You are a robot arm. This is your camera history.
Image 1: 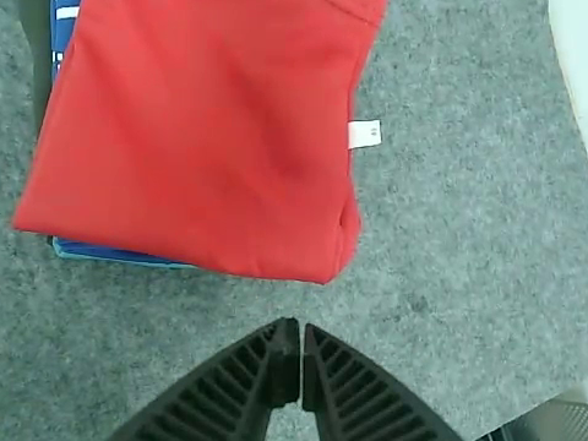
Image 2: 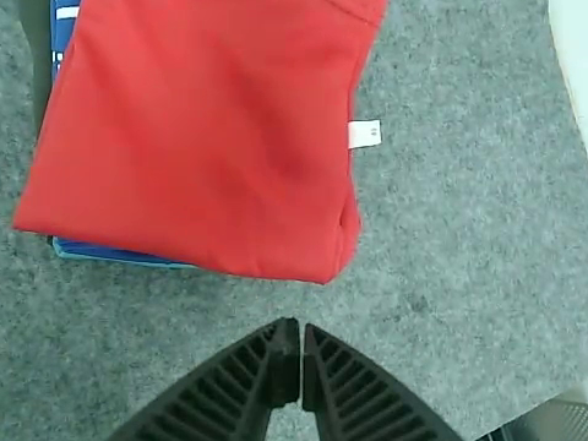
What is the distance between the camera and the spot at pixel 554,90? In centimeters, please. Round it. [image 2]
45 cm
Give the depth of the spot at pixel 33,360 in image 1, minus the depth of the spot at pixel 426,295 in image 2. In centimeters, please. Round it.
-9 cm
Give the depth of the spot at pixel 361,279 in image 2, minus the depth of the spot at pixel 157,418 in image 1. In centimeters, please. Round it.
26 cm
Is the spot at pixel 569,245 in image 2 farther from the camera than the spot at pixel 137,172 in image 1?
yes
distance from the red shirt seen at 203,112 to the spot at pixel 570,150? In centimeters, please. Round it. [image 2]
33 cm
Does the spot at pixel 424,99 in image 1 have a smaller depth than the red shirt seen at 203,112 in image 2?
no
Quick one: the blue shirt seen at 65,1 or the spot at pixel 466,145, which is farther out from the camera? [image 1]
the spot at pixel 466,145
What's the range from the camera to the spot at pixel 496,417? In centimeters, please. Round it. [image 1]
38 cm
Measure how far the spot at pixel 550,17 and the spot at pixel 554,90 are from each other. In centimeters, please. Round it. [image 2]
6 cm
